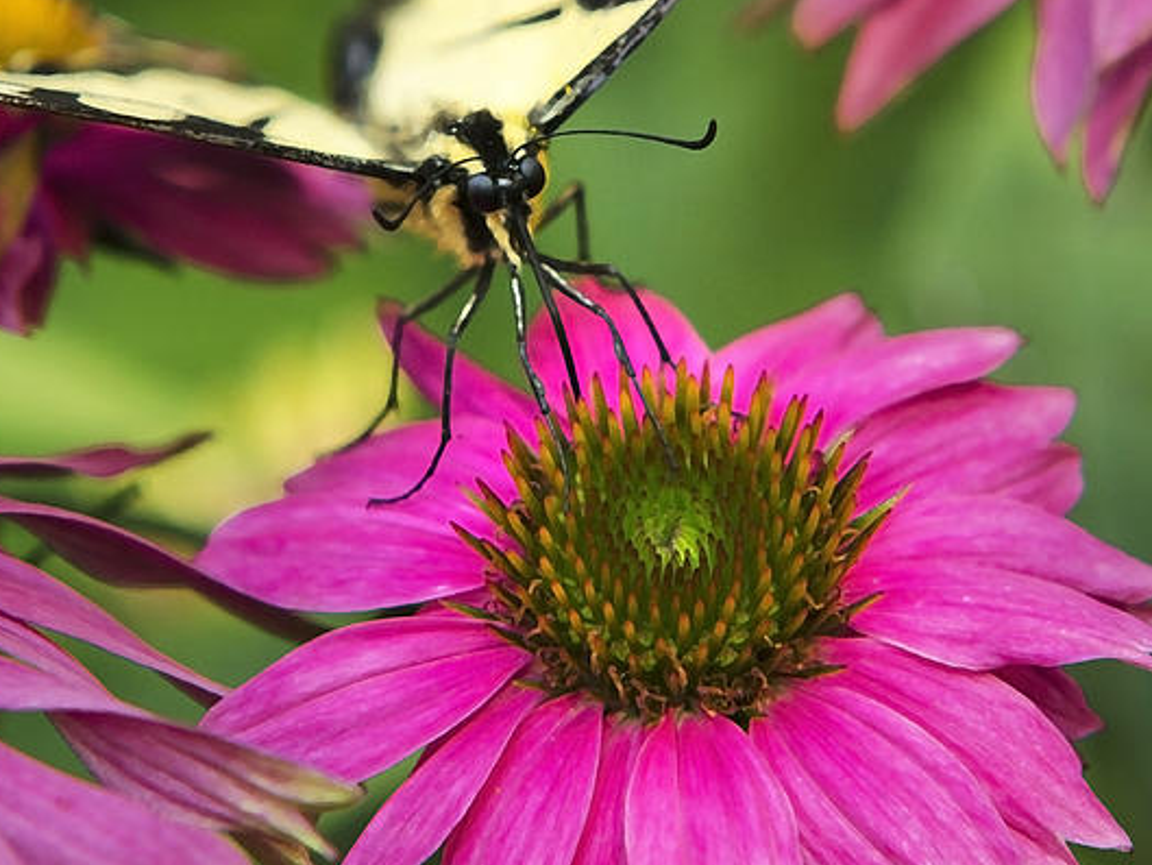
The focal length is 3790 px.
From this vantage point, how far off is the point at (x=20, y=809)? I need it in centimeters.
=> Estimated at 26.5 centimeters.
What depth would a depth sensor at the camera report for the coneflower center cone at (x=676, y=547)? I need it in centimeters.
=> It's about 29.6 centimeters away.
The point at (x=961, y=643) is how far from the camera? I need it in centimeters.
=> 28.1 centimeters, roughly.
